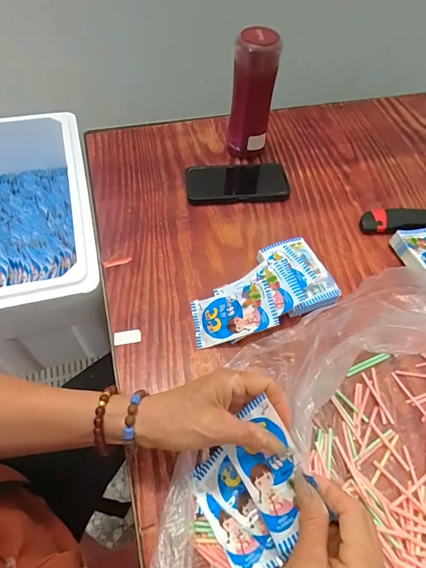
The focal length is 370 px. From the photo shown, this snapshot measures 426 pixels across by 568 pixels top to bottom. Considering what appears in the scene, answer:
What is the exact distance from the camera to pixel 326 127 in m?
0.718

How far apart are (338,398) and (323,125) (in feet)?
1.788

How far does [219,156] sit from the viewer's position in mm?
671

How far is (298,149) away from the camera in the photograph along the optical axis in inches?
26.52

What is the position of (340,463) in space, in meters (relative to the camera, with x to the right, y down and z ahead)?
(0.130, 0.184, 0.373)

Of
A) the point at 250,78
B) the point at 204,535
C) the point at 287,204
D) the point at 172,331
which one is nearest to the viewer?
the point at 204,535

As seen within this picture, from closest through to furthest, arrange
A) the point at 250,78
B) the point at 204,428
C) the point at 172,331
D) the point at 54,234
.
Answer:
1. the point at 204,428
2. the point at 172,331
3. the point at 250,78
4. the point at 54,234

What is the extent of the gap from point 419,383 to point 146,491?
32.8cm

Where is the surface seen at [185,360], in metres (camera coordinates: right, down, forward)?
(-0.033, 0.092, 0.440)

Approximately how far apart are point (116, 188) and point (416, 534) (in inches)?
23.53

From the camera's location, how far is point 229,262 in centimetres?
52.6

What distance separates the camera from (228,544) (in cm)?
32.9

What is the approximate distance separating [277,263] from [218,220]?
5.51 inches

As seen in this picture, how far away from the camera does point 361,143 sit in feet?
2.298

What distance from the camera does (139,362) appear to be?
0.437 metres

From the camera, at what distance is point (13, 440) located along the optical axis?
0.304 m

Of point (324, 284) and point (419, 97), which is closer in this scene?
point (324, 284)

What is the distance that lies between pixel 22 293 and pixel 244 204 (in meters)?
0.346

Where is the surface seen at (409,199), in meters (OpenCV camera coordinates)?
(0.333, -0.142, 0.619)

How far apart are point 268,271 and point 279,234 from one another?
0.110m

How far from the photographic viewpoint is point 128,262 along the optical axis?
52.0 centimetres

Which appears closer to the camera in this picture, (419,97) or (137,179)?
(137,179)

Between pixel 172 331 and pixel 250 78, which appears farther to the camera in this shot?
pixel 250 78
